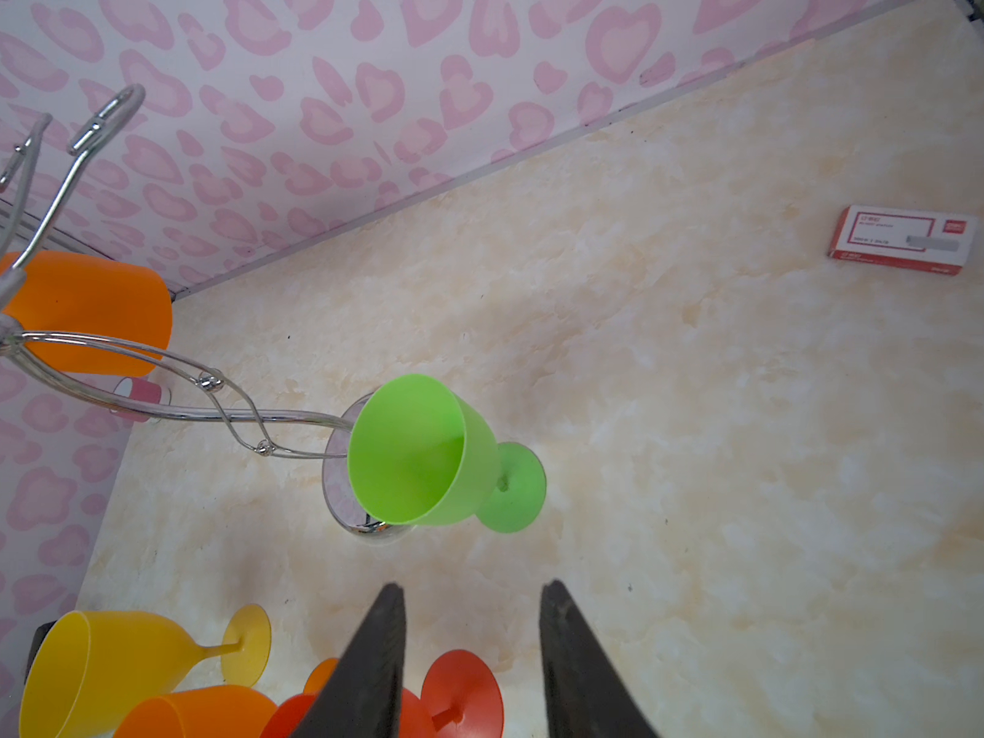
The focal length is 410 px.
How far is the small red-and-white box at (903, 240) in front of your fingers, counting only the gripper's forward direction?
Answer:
240 mm
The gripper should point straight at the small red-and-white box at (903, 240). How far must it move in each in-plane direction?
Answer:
317 mm to the right; 33 mm up
